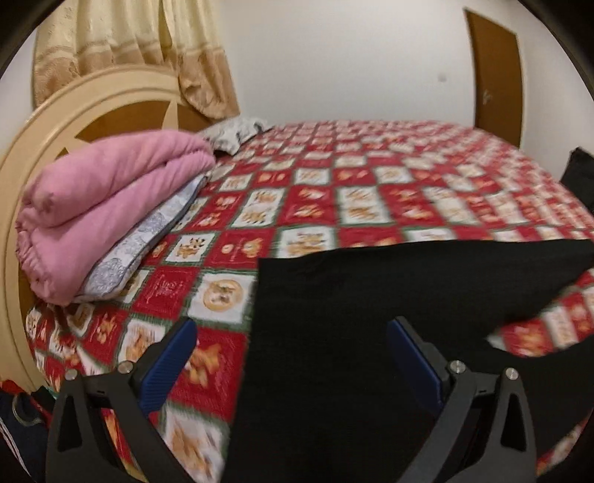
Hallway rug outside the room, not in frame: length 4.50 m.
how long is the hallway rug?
The hallway rug is 4.50 m long.

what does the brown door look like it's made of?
The door looks like it's made of wood.

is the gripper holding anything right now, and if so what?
No, the jaws are open with nothing gripped between them.

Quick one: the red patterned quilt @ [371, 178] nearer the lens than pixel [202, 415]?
No

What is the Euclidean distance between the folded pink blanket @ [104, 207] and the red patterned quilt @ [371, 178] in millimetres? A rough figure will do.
540

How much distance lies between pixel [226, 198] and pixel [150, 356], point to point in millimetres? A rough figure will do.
468

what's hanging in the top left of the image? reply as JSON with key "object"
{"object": "curtain"}

